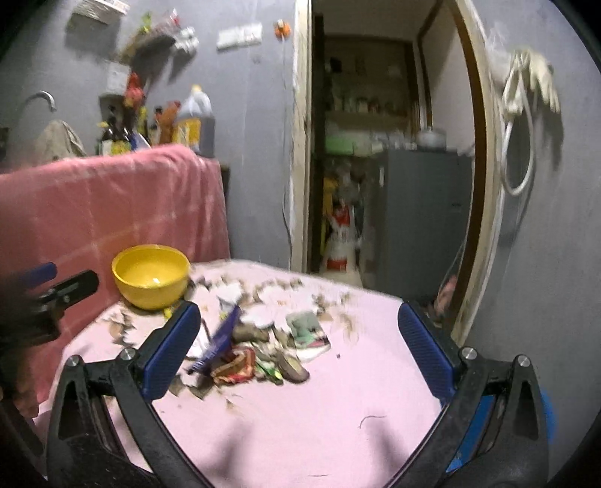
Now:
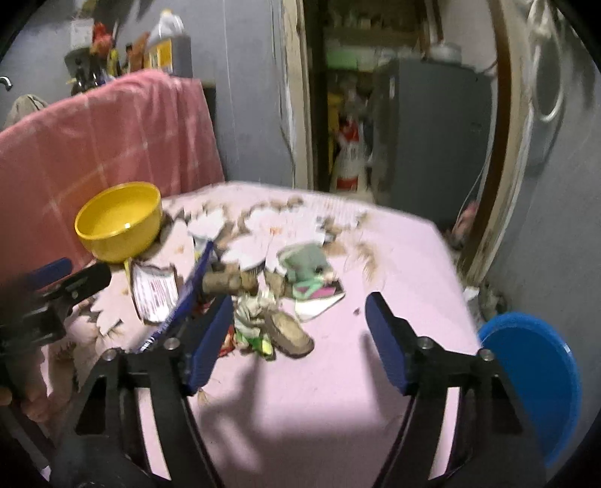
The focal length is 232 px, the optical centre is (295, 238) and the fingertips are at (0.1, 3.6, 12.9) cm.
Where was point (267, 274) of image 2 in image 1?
[276, 332]
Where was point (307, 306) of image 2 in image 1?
[305, 352]
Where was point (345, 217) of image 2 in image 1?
[332, 296]
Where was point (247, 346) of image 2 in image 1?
[263, 375]
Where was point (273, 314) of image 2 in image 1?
[283, 353]
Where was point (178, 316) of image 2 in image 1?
[216, 355]
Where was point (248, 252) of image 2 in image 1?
[261, 315]
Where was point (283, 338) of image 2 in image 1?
[291, 368]
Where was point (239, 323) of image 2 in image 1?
[258, 359]
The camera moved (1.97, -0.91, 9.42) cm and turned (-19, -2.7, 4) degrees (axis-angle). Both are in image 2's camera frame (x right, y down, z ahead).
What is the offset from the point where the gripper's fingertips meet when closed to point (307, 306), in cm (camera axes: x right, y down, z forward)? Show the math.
Match in image 1: (305, 352)
Lens distortion: too large to triangulate
Depth by eye ≈ 17.5 cm
Right of the camera ≈ 0.9 cm
Down from the camera ≈ 5.3 cm
Offset = (right, down, depth) − fingertips = (0.9, 5.3, 17.5) − (0.1, 3.6, 12.9) = (0.8, 1.7, 4.6) cm
Would the fingertips close on that exact spot? no
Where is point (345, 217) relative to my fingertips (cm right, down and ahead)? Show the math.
Match in image 1: (332, 296)
Lens distortion: small
Without the rotation = (332, 296) rotated by (19, 2.7, -4) degrees = (344, 215)
Parallax in y = 215 − 217 = -2 px, too small to triangulate
Depth by eye ≈ 25.8 cm
Right of the camera = (x − centre x) × depth / focal length = (345 − 295) × 25.8 / 232 = 5.6 cm
Down from the camera = (y − centre y) × depth / focal length = (217 − 238) × 25.8 / 232 = -2.3 cm
Offset = (right, down, depth) − fingertips = (5.6, -2.3, 25.8) − (0.1, 3.6, 12.9) = (5.5, -5.9, 12.9) cm
Would the fingertips close on that exact spot? no
